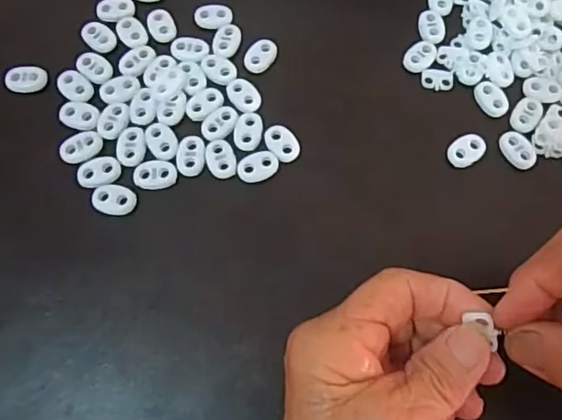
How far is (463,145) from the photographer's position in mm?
305

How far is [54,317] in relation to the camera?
29.3 centimetres

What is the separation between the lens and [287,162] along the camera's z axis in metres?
0.309

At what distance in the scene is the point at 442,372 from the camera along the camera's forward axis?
0.709 feet

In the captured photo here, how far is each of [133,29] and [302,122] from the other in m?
0.118

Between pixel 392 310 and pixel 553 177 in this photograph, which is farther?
pixel 553 177

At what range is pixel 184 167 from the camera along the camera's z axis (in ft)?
1.014

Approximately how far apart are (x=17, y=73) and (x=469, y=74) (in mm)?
263

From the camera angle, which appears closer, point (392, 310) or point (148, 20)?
point (392, 310)

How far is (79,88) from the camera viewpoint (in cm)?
32.3

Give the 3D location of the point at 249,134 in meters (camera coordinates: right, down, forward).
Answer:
(-0.017, -0.043, 0.312)

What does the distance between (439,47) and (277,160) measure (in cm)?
12.0

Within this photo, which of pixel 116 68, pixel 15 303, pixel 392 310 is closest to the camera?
pixel 392 310

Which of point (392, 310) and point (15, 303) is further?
point (15, 303)

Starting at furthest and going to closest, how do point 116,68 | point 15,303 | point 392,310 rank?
point 116,68 > point 15,303 > point 392,310

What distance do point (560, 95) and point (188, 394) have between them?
258 mm

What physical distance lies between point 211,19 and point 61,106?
9.9cm

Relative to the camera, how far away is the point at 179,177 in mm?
309

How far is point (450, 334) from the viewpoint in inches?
8.87

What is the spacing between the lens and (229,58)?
0.325 metres

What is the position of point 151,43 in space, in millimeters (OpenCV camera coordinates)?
(-77, -101, 331)

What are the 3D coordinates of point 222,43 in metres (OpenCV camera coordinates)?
(-0.035, -0.100, 0.327)

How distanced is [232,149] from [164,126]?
41 mm
